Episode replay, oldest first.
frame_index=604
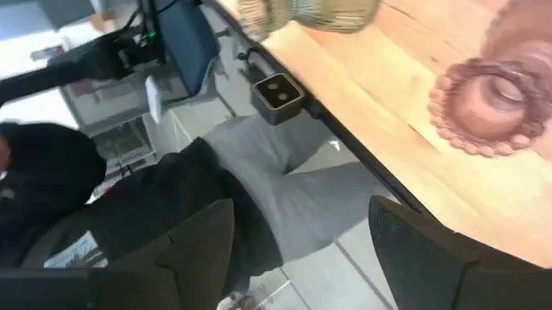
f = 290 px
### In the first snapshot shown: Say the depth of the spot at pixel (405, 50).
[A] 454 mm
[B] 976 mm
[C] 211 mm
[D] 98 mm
C

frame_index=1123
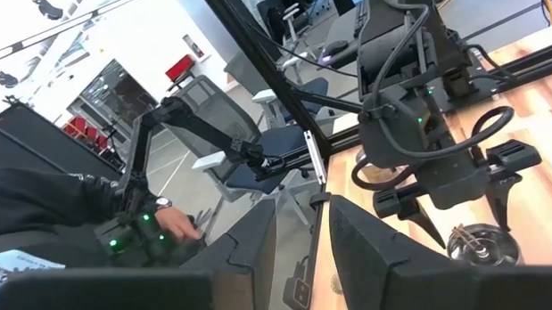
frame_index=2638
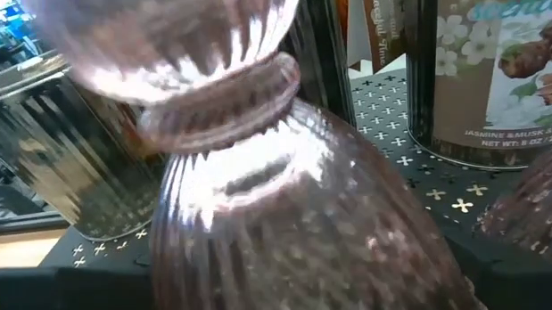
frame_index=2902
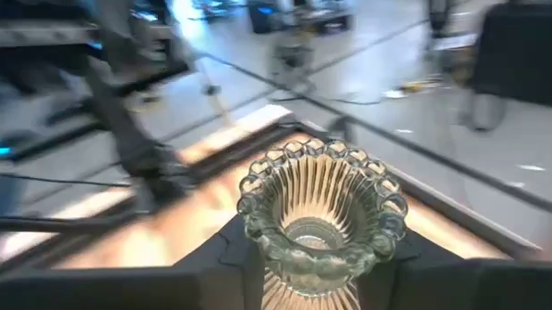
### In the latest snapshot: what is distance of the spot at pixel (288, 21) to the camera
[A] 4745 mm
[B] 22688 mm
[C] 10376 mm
A

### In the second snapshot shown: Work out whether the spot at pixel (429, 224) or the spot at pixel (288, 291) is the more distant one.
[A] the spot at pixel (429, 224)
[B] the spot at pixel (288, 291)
B

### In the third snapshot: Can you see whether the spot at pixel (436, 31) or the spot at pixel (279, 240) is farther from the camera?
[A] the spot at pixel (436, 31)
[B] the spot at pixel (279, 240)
A

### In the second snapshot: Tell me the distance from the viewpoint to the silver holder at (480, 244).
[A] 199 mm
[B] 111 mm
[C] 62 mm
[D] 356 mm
D

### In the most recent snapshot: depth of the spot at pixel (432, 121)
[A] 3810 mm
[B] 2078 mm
B

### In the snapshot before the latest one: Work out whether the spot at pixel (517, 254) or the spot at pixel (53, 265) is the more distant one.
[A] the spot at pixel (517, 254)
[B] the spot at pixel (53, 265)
B

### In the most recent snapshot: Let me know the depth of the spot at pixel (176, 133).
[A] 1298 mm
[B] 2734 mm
B

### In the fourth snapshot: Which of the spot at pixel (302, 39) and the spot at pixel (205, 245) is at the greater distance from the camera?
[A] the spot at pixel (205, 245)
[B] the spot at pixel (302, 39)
B

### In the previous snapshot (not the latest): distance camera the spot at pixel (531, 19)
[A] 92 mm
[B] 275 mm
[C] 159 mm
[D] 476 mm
A

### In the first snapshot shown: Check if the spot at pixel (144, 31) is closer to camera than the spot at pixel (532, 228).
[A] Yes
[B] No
B

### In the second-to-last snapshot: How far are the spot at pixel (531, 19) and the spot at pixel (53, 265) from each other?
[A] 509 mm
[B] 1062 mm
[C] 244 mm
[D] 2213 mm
C

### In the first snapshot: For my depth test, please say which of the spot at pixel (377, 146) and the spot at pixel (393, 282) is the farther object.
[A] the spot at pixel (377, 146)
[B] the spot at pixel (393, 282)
A

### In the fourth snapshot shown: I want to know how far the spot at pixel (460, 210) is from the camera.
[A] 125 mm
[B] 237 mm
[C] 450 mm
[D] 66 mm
C

